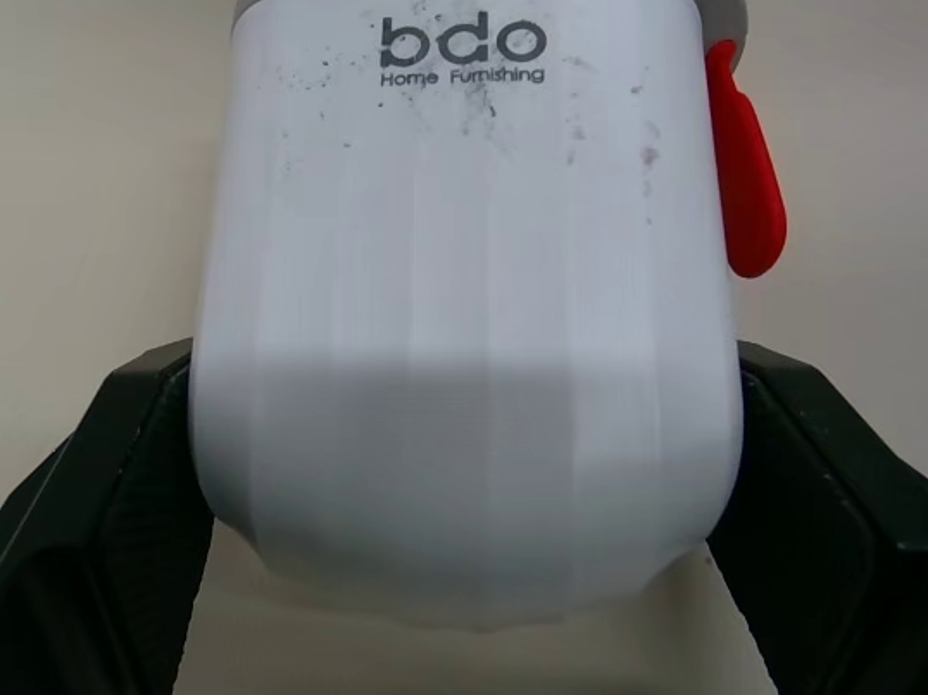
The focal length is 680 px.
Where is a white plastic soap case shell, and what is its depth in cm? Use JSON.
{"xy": [473, 280], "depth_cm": 7.0}
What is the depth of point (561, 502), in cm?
6.4
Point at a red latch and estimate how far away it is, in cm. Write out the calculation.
Position in the image: (746, 176)
Edges: (732, 41), (761, 274)
Apparent size = sqrt((761 - 732)^2 + (274 - 41)^2) = 235 px
Real size ≈ 3.2 cm
Depth = focal length * real size / apparent size = 680 * 3.2 / 235 = 9.3 cm
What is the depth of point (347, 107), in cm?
8.0
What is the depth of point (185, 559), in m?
0.077
